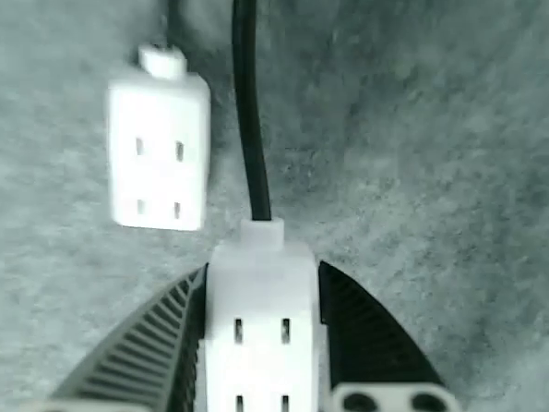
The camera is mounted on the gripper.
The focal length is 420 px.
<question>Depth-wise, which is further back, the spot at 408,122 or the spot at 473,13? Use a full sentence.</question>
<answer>Seen from the camera, of the spot at 408,122 and the spot at 473,13 the further one is the spot at 408,122.</answer>
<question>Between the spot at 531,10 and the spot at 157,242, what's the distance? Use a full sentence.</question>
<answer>Going straight from the spot at 531,10 to the spot at 157,242 covers 16.0 centimetres.</answer>
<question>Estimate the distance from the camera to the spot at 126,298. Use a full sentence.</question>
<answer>Along the camera's viewing axis, the spot at 126,298 is 20.6 centimetres out.</answer>
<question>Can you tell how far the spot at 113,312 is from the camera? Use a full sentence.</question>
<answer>Judging by eye, the spot at 113,312 is 21.1 centimetres from the camera.</answer>
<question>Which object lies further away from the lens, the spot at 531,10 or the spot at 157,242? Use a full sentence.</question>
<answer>Checking the spot at 531,10 against the spot at 157,242, the farther from the camera turns out to be the spot at 157,242.</answer>
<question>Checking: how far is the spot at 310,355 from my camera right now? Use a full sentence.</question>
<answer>The camera is separated from the spot at 310,355 by 11.3 centimetres.</answer>
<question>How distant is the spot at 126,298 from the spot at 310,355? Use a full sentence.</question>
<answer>The distance from the spot at 310,355 to the spot at 126,298 is 12.5 centimetres.</answer>
